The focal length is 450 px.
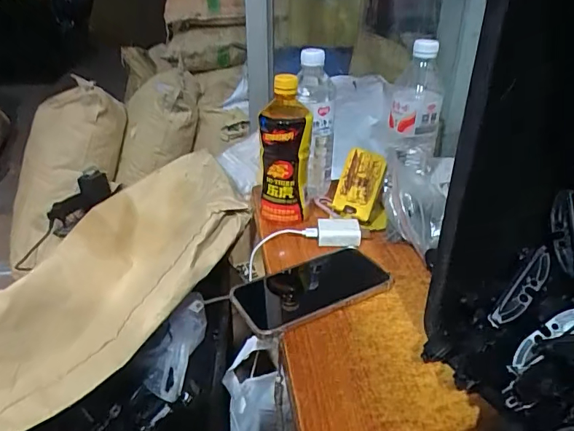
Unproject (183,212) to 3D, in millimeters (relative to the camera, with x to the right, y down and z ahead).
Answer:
(-192, -5, 839)

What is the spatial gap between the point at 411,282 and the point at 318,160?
0.235 meters

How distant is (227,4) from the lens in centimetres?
176.2

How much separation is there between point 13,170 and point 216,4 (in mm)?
1376

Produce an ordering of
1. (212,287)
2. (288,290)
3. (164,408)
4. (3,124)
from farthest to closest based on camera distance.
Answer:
(3,124)
(212,287)
(164,408)
(288,290)

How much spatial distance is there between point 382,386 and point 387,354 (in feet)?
0.129

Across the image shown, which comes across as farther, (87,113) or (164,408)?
(87,113)

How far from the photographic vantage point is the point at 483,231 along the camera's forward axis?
1.419 ft

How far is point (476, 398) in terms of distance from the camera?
1.248 ft

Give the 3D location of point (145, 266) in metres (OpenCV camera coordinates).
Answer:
(-0.279, 0.101, 0.890)

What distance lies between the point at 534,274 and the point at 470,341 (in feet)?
0.250

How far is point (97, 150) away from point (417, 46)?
1.095m

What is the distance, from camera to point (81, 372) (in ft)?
2.294

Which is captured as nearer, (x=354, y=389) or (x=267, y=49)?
(x=354, y=389)

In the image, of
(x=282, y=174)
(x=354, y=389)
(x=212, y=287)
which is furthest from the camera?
(x=212, y=287)

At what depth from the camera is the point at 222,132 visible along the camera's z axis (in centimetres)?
144.5

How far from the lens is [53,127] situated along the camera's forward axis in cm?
138.0

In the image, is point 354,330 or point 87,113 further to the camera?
point 87,113

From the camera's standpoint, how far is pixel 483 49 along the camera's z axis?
305 millimetres

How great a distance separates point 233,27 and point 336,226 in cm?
140.3

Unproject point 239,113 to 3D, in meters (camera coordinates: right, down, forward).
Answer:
(-0.147, -0.314, 1.393)

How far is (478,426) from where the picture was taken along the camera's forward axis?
0.348 m

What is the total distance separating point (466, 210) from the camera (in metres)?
0.415
